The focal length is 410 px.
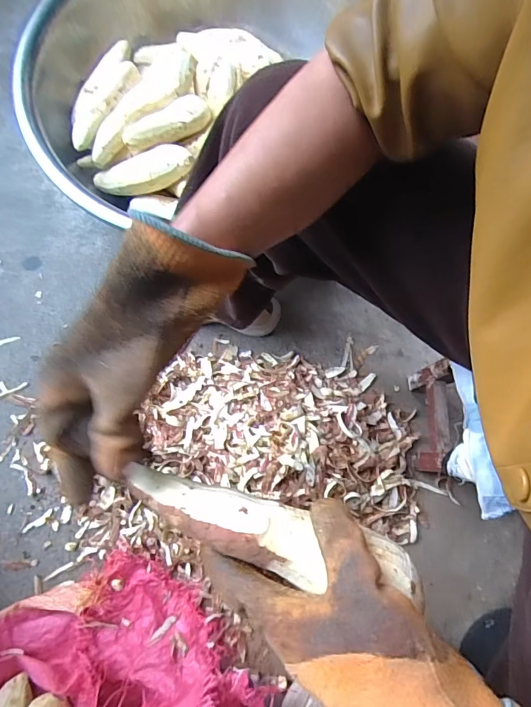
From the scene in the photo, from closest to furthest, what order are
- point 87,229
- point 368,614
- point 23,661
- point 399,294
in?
point 368,614 → point 399,294 → point 23,661 → point 87,229

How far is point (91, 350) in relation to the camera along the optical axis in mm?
249

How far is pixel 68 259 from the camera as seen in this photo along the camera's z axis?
0.822 metres

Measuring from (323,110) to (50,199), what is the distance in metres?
0.800

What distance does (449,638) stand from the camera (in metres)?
0.680

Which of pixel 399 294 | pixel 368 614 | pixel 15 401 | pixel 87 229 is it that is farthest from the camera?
pixel 87 229

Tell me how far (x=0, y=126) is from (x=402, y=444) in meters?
1.075

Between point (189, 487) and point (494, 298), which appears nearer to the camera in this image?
point (494, 298)

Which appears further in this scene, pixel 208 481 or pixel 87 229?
pixel 87 229

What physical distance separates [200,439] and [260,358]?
188 mm

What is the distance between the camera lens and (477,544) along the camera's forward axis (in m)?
0.710

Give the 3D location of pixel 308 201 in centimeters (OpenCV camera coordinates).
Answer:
(3.0, -10.5, 28.2)

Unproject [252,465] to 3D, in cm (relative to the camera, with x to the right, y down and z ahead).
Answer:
(-2.2, 18.1, 66.4)

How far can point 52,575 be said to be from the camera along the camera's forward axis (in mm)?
689

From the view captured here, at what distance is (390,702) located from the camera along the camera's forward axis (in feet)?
0.687

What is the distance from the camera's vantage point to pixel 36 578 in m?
0.690

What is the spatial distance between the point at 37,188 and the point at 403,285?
82.3 cm

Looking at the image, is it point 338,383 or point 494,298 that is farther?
point 338,383

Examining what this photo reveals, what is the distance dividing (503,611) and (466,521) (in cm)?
15.0

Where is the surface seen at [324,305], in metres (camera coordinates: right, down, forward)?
(0.117, -0.095, 0.806)

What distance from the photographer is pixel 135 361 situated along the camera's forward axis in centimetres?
25.0

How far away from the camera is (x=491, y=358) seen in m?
0.240

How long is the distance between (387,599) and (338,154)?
10.50 inches
